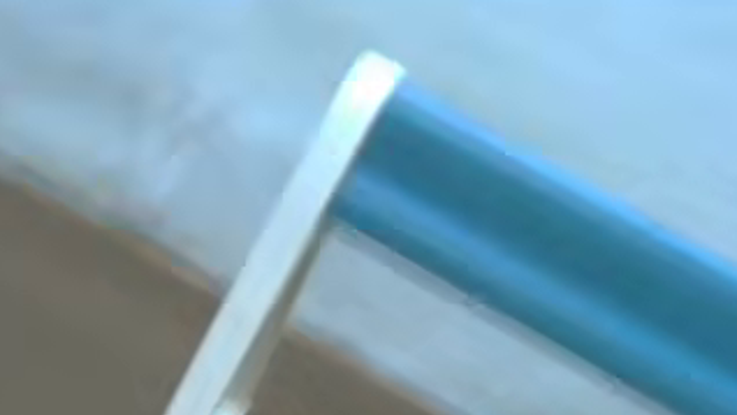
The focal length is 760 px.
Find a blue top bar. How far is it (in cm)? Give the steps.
Pixel: (508, 228)
Opposite edges: (582, 358), (657, 227)
Apparent size = √((657 − 582)² + (358 − 227)²) = 151 px
Actual size ≈ 6.6 cm
Depth = focal length × actual size / apparent size = 760 × 6.6 / 151 = 33.2 cm
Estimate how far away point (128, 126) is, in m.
0.674
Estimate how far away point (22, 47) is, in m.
0.673
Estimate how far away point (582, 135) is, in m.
0.593
